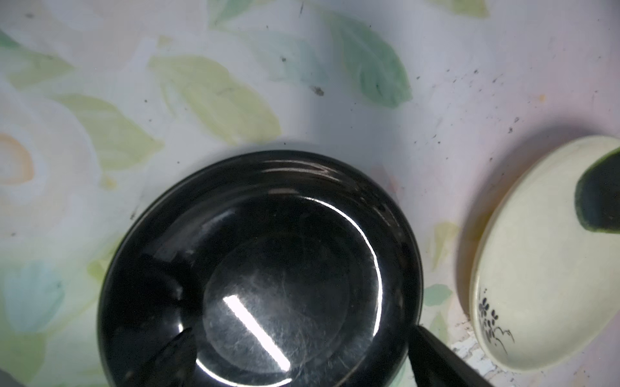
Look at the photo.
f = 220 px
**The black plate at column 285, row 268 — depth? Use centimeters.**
11 cm.

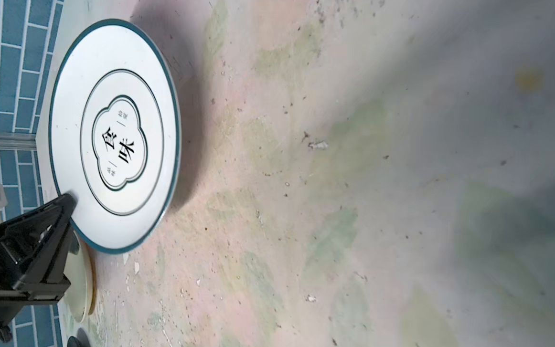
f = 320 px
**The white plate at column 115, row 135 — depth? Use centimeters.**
26 cm.

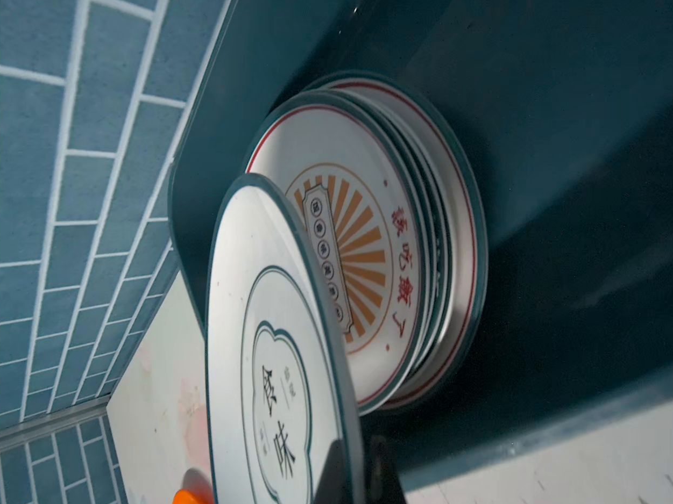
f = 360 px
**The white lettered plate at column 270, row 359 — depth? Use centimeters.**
16 cm.

